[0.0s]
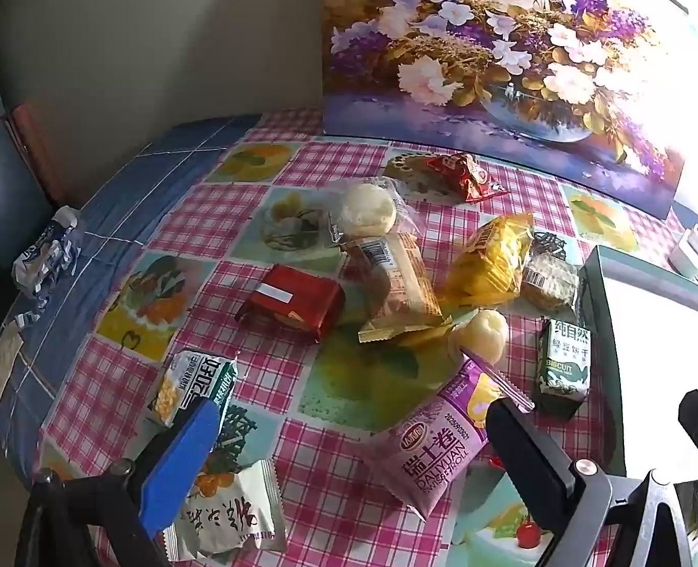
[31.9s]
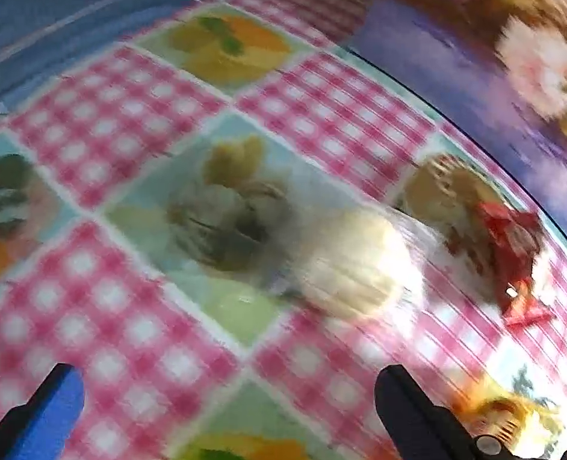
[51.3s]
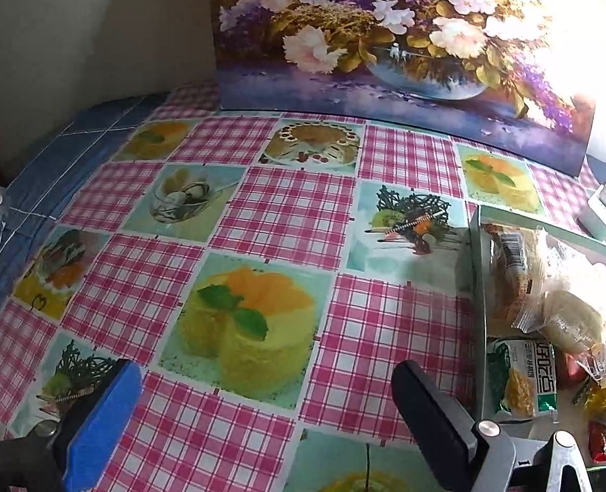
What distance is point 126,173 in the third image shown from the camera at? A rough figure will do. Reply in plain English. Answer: From the lens, point 126,173 in the third image shown is about 38 cm away.
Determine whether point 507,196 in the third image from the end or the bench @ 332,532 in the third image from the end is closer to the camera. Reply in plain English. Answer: Weighing point 507,196 in the third image from the end against the bench @ 332,532 in the third image from the end for camera distance, the nearer is the bench @ 332,532 in the third image from the end.
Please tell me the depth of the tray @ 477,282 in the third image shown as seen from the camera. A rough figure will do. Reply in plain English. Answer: The tray @ 477,282 in the third image shown sits 23 cm from the camera.
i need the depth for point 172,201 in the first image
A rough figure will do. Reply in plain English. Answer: Point 172,201 in the first image has a depth from the camera of 39 cm.
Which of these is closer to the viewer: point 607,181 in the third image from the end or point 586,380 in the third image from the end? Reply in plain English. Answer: The nearer to the camera, of point 607,181 in the third image from the end and point 586,380 in the third image from the end, is point 586,380 in the third image from the end.
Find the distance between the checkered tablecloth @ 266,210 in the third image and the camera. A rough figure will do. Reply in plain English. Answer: From where the picture was taken, the checkered tablecloth @ 266,210 in the third image is about 31 cm away.
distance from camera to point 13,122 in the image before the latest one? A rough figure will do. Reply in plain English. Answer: The distance from the camera to point 13,122 in the image before the latest one is 22 cm.
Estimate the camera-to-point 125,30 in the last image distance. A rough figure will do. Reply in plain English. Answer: The depth of point 125,30 in the last image is 47 cm.
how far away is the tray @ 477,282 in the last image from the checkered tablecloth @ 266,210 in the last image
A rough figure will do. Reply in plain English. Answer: The real-world distance between the checkered tablecloth @ 266,210 in the last image and the tray @ 477,282 in the last image is approximately 21 cm.
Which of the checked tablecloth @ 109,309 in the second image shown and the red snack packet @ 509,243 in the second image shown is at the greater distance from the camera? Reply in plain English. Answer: Between the checked tablecloth @ 109,309 in the second image shown and the red snack packet @ 509,243 in the second image shown, the object deeper in the scene is the red snack packet.
